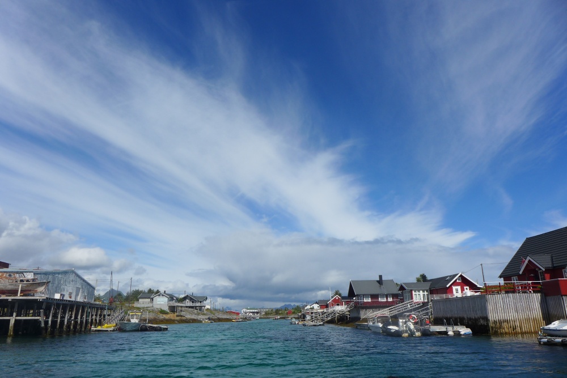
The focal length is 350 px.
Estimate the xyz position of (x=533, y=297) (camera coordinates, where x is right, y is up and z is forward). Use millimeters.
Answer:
(27114, -11730, 37875)

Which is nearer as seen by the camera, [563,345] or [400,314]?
[563,345]

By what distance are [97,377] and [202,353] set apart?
1323 cm

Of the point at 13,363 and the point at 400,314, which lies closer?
the point at 13,363

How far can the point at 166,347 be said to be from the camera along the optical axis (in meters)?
41.6

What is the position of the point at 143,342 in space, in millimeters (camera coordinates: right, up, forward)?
(-19351, -21110, 48219)

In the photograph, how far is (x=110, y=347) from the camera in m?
41.1

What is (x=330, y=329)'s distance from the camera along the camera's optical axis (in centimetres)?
6706

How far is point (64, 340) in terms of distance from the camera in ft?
152

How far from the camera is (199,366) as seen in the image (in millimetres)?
27109

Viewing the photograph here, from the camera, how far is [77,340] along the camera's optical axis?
4853 cm

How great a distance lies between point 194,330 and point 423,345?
53225 millimetres

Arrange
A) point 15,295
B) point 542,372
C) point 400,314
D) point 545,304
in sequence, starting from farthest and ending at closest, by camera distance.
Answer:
point 400,314, point 15,295, point 545,304, point 542,372

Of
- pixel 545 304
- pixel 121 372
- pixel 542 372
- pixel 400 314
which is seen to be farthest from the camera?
pixel 400 314

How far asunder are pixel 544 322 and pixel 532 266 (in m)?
7.45

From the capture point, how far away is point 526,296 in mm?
38000

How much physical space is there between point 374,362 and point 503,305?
68.3ft

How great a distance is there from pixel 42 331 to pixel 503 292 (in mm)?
63778

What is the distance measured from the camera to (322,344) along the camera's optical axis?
133 feet

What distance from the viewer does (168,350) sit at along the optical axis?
125 ft

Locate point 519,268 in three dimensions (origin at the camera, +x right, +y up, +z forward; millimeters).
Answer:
(30707, -10322, 45469)

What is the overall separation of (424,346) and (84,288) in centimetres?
6758

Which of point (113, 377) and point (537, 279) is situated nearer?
point (113, 377)
